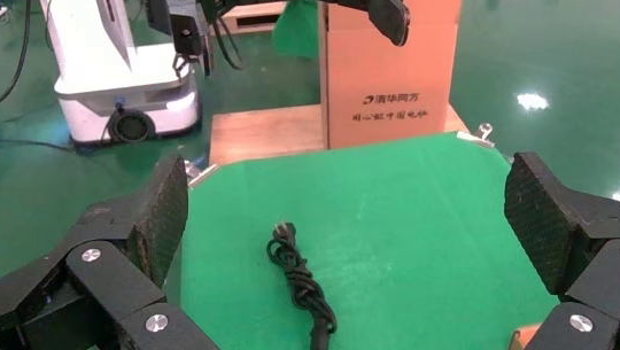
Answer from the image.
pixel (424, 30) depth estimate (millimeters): 1057
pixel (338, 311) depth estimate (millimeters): 649
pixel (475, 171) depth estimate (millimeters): 865
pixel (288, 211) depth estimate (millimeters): 797
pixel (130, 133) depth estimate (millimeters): 1805
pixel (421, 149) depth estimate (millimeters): 926
